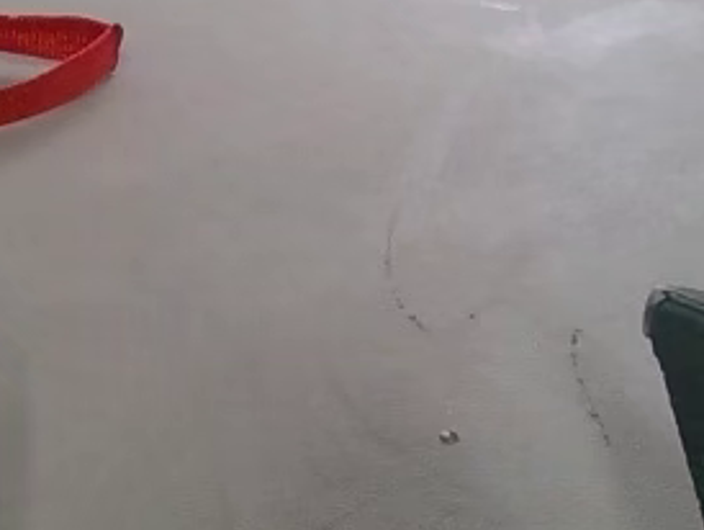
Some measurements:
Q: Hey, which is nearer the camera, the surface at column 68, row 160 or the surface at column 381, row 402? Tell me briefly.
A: I'd say the surface at column 381, row 402.
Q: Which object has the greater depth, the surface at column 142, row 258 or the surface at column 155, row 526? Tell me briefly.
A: The surface at column 142, row 258.
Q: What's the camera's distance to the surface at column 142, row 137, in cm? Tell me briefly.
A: It's about 17.2 centimetres away.
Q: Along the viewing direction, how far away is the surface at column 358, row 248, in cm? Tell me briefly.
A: The surface at column 358, row 248 sits about 15.5 centimetres away.
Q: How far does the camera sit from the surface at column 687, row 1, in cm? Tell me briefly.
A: The depth is 23.2 centimetres.
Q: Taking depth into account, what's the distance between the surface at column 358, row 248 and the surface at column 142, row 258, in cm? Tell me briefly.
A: ~3.2 centimetres
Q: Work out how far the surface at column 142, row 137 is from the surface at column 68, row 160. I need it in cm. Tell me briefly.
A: Straight line: 1.4 centimetres.
